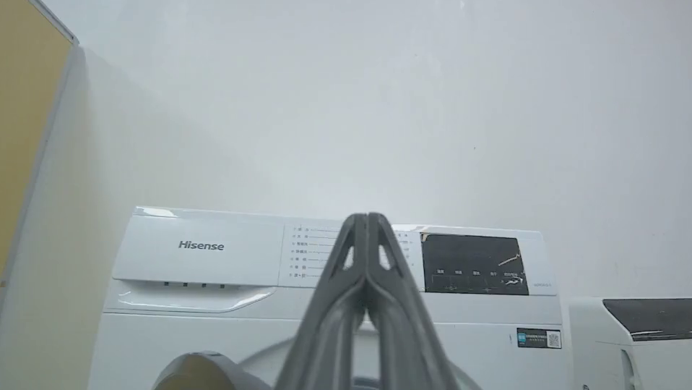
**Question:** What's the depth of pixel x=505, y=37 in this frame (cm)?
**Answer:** Pixel x=505, y=37 sits about 111.3 centimetres away.

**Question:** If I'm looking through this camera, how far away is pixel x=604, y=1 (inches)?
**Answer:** Maybe 45.9 inches.

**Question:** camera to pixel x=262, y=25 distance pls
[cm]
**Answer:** 107.5 centimetres from the camera.

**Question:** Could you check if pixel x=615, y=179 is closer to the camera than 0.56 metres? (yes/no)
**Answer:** No.

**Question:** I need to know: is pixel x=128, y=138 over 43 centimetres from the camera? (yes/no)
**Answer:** Yes.

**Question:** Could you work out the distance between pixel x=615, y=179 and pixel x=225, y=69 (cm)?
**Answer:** Roughly 119.4 centimetres.

